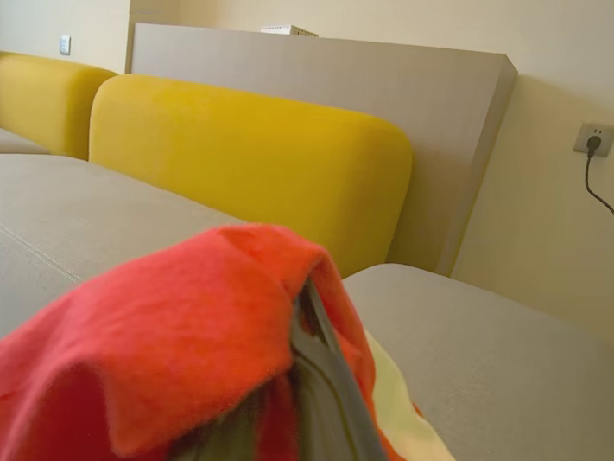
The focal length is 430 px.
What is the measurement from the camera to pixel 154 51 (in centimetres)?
152.1

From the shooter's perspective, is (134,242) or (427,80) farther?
(427,80)

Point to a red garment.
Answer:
(153,352)

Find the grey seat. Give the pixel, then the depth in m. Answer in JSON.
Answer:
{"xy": [499, 371], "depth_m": 0.569}

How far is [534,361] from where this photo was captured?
61.4 centimetres

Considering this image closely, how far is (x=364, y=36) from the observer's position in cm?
139.1

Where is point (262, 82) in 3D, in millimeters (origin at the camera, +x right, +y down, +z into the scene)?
(-137, -459, 1293)

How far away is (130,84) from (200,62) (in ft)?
0.859

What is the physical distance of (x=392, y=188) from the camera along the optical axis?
3.098ft

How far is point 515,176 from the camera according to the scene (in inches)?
47.74

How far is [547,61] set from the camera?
1.138m

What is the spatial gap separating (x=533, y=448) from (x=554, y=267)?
0.882m

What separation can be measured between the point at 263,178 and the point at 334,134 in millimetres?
204

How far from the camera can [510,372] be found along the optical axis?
22.47 inches

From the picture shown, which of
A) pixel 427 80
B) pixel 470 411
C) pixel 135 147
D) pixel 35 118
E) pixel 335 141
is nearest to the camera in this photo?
pixel 470 411

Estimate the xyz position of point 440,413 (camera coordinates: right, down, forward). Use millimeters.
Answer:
(136, 187, 453)

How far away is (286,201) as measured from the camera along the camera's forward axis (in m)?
0.975

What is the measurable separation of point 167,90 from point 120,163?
278 mm

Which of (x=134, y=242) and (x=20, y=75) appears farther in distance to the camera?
(x=20, y=75)

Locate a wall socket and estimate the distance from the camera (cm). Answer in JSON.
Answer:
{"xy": [595, 139], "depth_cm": 110.1}
